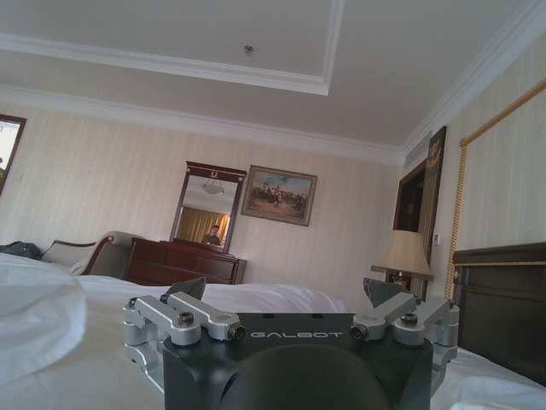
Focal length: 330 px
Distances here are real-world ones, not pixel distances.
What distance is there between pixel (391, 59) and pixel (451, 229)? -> I get 1.28 metres.
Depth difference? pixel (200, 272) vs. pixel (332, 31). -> Something like 1.02 metres.
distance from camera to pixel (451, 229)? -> It's about 2.24 metres away.
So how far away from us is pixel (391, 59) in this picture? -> Somewhere near 2.41 metres.
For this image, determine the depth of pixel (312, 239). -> Maybe 3.80 metres.
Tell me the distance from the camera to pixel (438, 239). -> That's 2.44 metres.
